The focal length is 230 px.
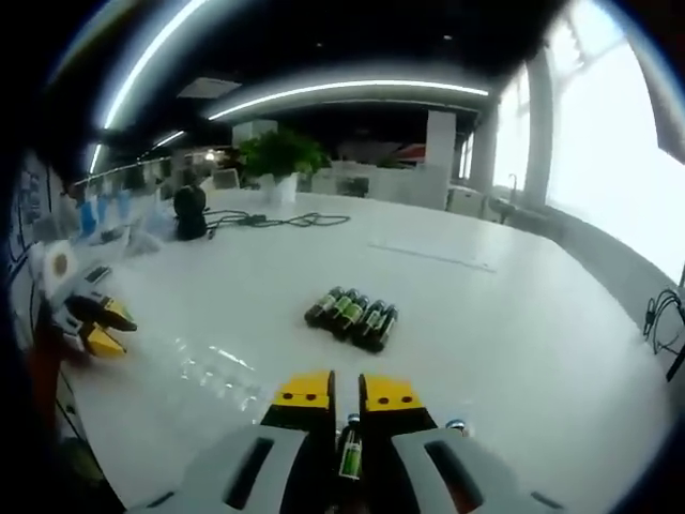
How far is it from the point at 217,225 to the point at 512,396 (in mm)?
739

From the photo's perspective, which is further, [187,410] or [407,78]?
[407,78]

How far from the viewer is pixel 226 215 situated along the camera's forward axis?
68.9cm

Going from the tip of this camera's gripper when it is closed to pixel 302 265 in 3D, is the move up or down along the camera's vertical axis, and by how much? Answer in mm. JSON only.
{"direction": "up", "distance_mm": 49}

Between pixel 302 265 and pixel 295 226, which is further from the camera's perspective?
pixel 295 226

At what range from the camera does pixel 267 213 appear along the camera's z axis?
71.7 cm

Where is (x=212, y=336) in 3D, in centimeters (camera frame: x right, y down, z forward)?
(-15.7, 8.4, 20.6)

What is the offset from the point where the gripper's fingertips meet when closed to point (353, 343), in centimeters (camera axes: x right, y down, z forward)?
(-1.1, 3.0, 9.6)

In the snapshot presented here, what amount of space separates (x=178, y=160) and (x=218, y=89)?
2302 mm

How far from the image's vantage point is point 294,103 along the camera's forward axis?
3.977 m

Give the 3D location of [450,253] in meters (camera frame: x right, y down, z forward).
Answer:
(0.220, -0.019, 0.479)

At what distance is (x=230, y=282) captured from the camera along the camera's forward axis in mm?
314

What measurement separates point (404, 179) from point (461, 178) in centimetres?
333.6

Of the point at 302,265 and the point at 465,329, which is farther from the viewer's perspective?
the point at 302,265

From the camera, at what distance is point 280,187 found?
2.718 feet

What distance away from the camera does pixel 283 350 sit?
0.205m

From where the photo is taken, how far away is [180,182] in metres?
4.165

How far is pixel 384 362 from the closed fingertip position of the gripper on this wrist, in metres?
0.087

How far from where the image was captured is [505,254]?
0.503 meters

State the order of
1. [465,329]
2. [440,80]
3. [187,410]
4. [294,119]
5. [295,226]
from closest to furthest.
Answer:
[187,410] → [465,329] → [295,226] → [440,80] → [294,119]

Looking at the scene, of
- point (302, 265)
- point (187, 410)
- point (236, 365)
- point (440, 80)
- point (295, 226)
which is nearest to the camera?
point (187, 410)

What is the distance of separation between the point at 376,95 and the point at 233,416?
16.080 feet

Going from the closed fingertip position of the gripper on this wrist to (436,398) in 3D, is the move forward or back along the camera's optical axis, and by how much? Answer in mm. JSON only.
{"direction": "forward", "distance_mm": 32}

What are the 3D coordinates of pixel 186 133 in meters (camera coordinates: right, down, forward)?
(-4.220, -3.255, 3.838)

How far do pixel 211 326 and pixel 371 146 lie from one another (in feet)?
16.422

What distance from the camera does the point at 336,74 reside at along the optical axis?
2.937 metres

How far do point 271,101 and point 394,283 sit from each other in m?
5.261
